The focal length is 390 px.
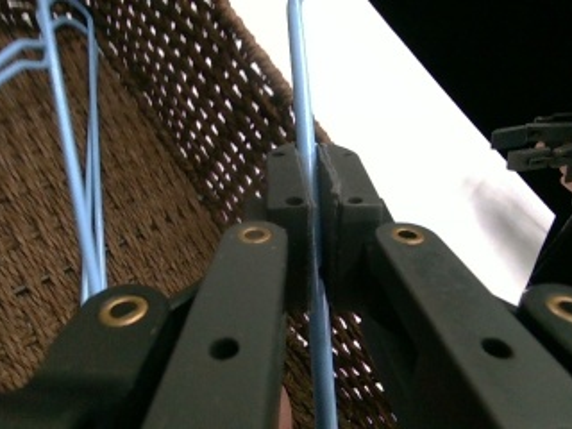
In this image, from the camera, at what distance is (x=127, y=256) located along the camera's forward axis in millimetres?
229

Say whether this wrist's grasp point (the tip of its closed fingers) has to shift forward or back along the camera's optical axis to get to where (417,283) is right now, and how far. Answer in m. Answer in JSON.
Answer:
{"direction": "back", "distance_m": 0.042}

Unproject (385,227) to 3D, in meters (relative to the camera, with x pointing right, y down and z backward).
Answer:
(0.021, 0.003, -0.083)

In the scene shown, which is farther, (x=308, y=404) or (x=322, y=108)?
(x=322, y=108)

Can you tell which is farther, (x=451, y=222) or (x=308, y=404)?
(x=451, y=222)

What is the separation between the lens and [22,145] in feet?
0.754

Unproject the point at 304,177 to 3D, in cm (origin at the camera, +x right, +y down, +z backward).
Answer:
(0.5, -1.0, -10.4)

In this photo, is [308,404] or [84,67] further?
[84,67]

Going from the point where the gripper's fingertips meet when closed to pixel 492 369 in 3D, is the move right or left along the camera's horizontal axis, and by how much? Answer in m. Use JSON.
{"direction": "right", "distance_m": 0.022}

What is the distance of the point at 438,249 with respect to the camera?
0.075 m

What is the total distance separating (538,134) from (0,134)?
0.533 metres

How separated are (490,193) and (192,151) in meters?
0.447

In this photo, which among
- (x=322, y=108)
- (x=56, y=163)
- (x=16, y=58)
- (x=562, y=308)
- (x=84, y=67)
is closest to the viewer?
(x=562, y=308)

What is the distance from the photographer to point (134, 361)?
0.053 m

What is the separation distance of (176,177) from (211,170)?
33 mm

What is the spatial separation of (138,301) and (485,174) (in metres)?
0.601

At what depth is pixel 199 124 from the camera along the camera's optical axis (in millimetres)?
254

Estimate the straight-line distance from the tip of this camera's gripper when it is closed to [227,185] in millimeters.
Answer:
153

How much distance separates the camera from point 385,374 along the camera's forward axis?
0.079 meters

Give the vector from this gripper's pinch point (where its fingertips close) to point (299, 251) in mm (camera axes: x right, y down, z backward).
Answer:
(-2, 13, 16)

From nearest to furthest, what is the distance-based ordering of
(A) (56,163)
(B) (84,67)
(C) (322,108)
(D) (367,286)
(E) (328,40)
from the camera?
(D) (367,286)
(A) (56,163)
(B) (84,67)
(C) (322,108)
(E) (328,40)

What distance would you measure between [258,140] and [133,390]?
0.183 meters

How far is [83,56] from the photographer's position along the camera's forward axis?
0.286m

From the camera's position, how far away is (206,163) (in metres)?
0.262

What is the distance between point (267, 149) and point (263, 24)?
302 millimetres

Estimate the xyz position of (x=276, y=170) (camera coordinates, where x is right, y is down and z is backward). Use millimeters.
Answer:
(-3, -12, -106)

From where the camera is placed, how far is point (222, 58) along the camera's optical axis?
217 millimetres
